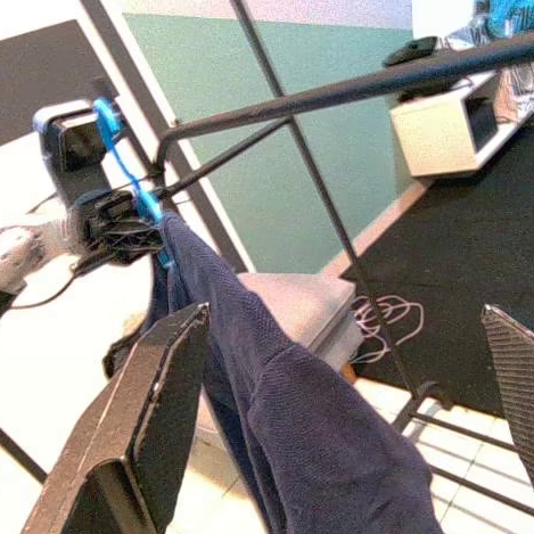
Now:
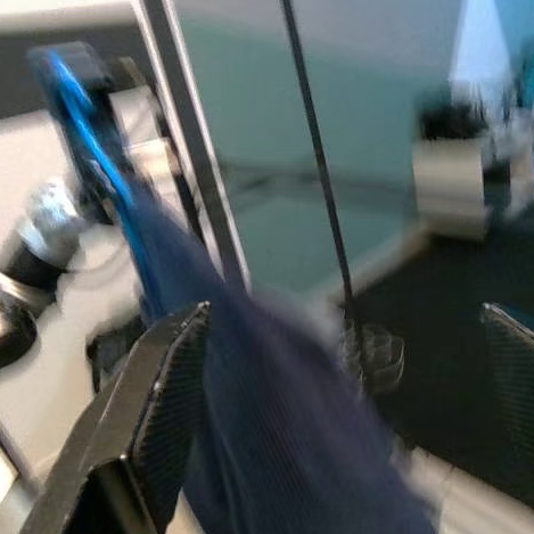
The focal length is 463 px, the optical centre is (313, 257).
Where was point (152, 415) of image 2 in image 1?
on the gripper
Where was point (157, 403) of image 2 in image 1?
on the gripper
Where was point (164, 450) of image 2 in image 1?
on the gripper
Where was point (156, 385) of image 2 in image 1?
on the gripper
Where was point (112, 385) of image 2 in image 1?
on the gripper
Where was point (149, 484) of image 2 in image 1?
on the gripper
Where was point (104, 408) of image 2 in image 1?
on the gripper
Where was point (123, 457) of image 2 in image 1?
on the gripper
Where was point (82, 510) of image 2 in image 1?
on the gripper
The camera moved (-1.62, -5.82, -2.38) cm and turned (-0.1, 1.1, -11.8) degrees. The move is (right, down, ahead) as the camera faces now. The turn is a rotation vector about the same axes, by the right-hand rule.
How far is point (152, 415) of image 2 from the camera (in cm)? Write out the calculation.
In image 1: it moves with the camera, so can't triangulate
Estimated depth ≈ 7.3 cm
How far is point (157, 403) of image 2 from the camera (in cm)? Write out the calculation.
In image 1: it moves with the camera, so can't triangulate
Estimated depth ≈ 7.5 cm
